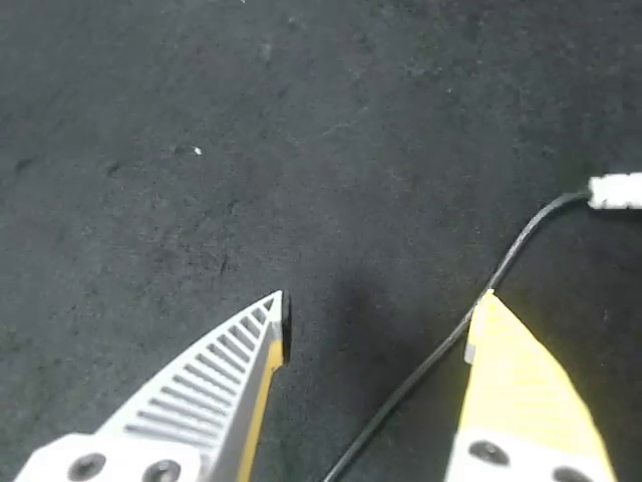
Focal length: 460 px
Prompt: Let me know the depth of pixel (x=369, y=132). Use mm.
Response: 157 millimeters.

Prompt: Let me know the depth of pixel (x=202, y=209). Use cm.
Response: 16.0 centimeters.

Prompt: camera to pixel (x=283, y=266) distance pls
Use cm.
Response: 15.6 centimeters.

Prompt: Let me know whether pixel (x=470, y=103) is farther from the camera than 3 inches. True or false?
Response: True.

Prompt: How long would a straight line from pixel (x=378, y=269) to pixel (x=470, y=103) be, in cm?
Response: 6.5 centimeters.

